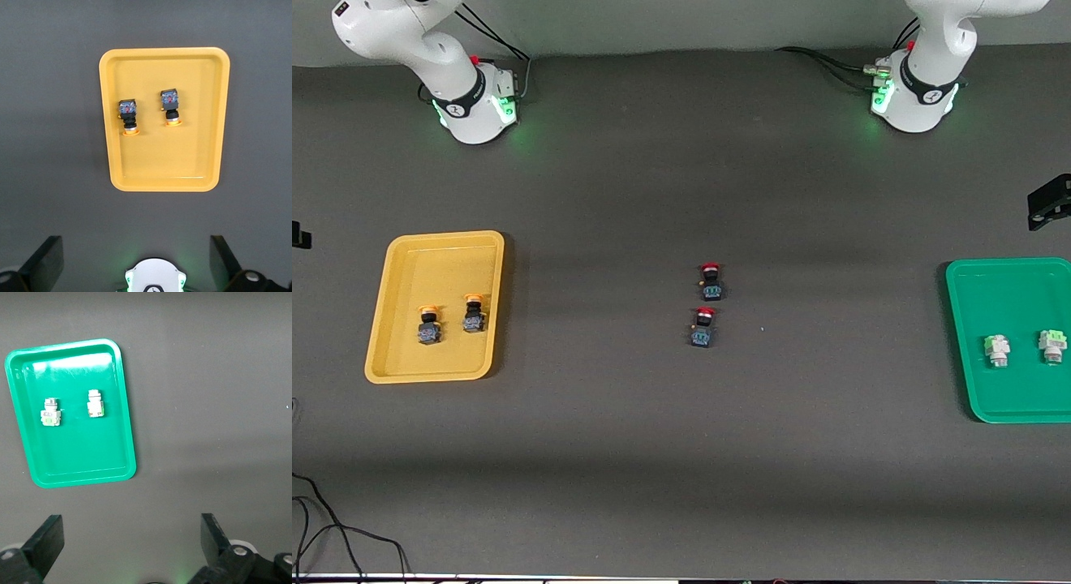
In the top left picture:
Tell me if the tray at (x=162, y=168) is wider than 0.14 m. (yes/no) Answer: yes
